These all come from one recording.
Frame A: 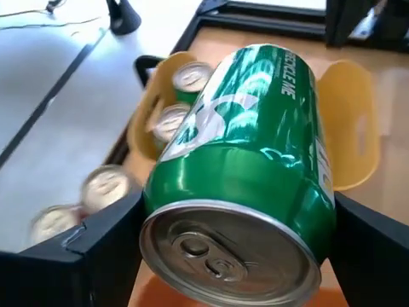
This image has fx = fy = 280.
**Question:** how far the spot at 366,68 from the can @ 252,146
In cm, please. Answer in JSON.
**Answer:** {"value_cm": 52.9}

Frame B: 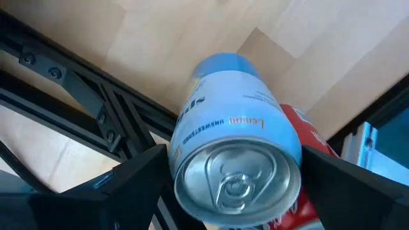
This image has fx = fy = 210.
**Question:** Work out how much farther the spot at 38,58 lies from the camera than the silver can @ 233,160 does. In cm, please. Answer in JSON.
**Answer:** {"value_cm": 7.9}

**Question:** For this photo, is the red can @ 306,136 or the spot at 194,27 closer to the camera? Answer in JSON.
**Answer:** {"value": "red can @ 306,136"}

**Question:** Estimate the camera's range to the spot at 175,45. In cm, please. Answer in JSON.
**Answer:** {"value_cm": 18.0}

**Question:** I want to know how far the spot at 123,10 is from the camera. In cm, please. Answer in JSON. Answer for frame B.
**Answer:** {"value_cm": 16.7}

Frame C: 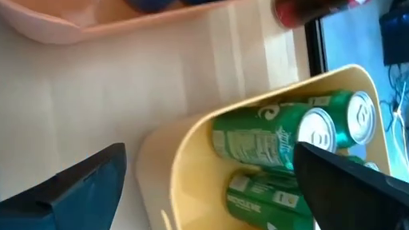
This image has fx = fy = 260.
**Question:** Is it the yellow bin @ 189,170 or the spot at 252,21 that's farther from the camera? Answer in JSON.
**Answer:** {"value": "spot at 252,21"}

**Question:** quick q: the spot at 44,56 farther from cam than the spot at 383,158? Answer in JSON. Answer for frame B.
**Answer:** {"value": false}

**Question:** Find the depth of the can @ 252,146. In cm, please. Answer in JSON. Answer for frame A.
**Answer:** {"value_cm": 8.4}

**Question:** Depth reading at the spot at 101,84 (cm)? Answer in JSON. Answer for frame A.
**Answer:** {"value_cm": 180.7}

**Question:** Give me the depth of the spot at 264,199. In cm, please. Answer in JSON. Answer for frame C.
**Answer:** {"value_cm": 26.8}

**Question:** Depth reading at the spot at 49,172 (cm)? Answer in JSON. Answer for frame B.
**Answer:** {"value_cm": 26.1}

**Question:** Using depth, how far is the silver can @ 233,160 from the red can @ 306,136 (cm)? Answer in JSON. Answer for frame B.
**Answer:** {"value_cm": 8.3}

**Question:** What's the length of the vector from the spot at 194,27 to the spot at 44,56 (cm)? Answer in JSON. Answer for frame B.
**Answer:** {"value_cm": 12.1}

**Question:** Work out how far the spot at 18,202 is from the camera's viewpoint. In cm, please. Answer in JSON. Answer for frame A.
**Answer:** {"value_cm": 139.7}

